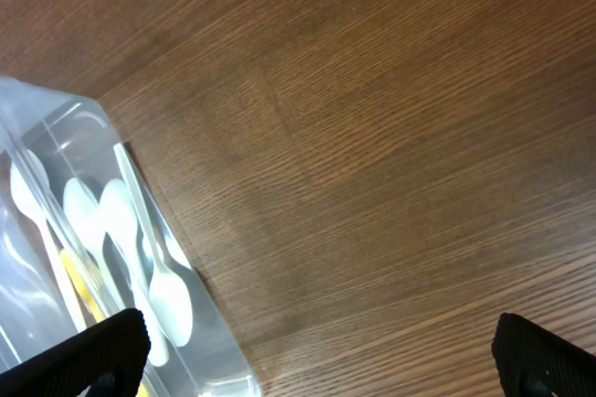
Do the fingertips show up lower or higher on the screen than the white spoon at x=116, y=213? Lower
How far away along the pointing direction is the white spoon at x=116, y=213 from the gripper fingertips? Approx. 18.7 centimetres
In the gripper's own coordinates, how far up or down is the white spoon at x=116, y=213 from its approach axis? Down by 6.2 centimetres
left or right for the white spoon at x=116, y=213 Left
